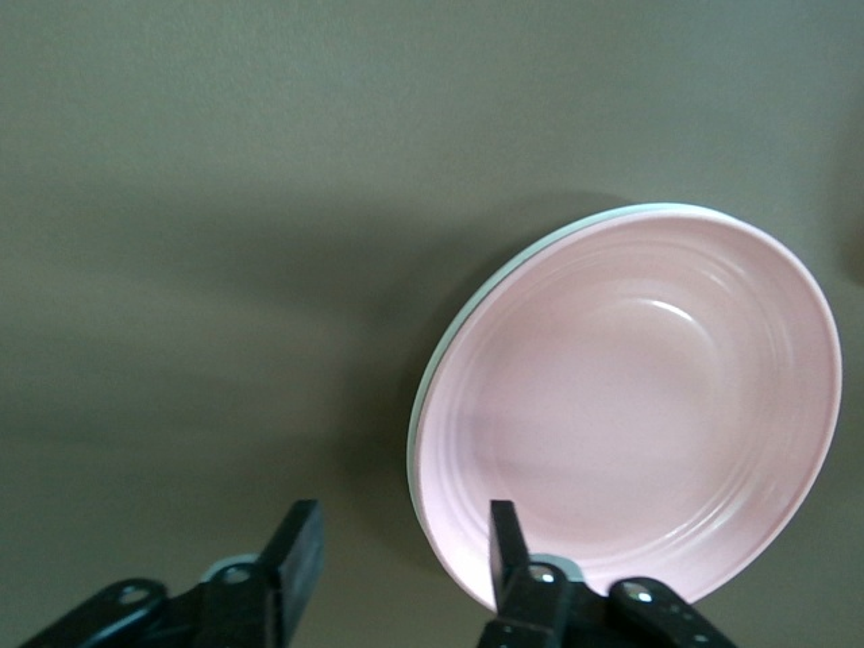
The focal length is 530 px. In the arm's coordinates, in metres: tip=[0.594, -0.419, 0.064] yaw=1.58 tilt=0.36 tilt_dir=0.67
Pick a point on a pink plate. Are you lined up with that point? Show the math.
Pink plate: at (635, 392)
Going straight down, the gripper lands at: (375, 416)
Offset right in the image ~ 0.121 m
Offset up in the image ~ -0.002 m
Image right, in the arm's axes = (cos(yaw), sin(yaw)) = (cos(1.58), sin(1.58)) = (-0.009, 1.000)
Image up, in the arm's axes = (-sin(yaw), cos(yaw)) = (-1.000, -0.009)
Move = offset right * image right + offset up * image up = 0.121 * (-0.009, 1.000) + (-0.002) * (-1.000, -0.009) = (0.001, 0.121) m
Target = tip + move = (0.594, -0.419) + (0.001, 0.121) = (0.595, -0.298) m
Length of the move = sqrt(0.001**2 + 0.121**2) = 0.121 m
Lined up (within 0.02 m)? 0.121 >= 0.02, so no
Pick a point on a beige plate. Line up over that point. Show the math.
Beige plate: at (435, 385)
Going straight down, the gripper lands at: (375, 416)
Offset right in the image ~ 0.021 m
Offset up in the image ~ 0.023 m
Image right, in the arm's axes = (cos(yaw), sin(yaw)) = (cos(1.58), sin(1.58)) = (-0.009, 1.000)
Image up, in the arm's axes = (-sin(yaw), cos(yaw)) = (-1.000, -0.009)
Move = offset right * image right + offset up * image up = 0.021 * (-0.009, 1.000) + 0.023 * (-1.000, -0.009) = (-0.023, 0.021) m
Target = tip + move = (0.594, -0.419) + (-0.023, 0.021) = (0.571, -0.398) m
Length of the move = sqrt((-0.023)**2 + 0.021**2) = 0.031 m
Lined up to begin with (within 0.02 m)? 0.031 >= 0.02, so no
